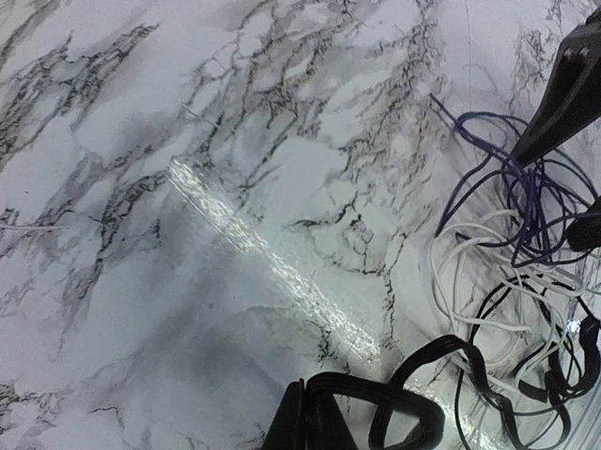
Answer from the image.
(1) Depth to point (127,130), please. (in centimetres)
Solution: 12.5
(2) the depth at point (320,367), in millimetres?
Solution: 126
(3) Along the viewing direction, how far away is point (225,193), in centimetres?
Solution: 12.9
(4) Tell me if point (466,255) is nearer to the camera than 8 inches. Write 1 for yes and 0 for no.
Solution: 1
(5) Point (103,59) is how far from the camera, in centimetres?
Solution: 12.7
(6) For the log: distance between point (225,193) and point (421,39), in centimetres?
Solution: 14.9
